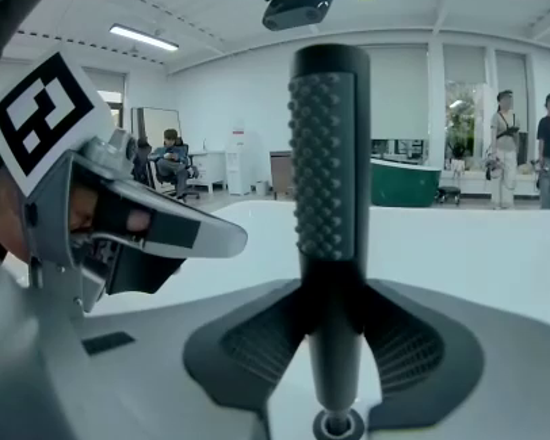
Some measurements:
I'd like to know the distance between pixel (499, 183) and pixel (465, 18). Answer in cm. Around 249.3 cm, point to point.
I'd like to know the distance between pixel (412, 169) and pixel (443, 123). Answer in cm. Around 115.6 cm, point to point.
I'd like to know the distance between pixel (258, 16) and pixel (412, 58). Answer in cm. Around 248.2 cm, point to point.
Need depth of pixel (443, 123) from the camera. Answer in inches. 81.3 in from the camera.
